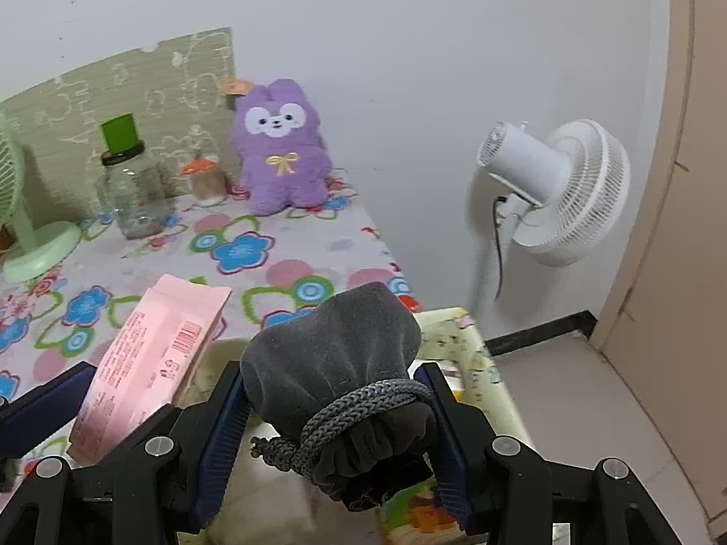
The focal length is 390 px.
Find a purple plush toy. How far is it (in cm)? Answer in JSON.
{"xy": [277, 140], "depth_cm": 53.5}
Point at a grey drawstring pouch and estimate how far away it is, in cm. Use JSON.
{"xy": [326, 377], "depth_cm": 9.5}
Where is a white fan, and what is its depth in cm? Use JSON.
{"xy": [570, 182], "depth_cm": 55.5}
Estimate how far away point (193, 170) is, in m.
0.540
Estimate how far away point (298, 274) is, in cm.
44.1
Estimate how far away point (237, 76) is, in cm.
57.1
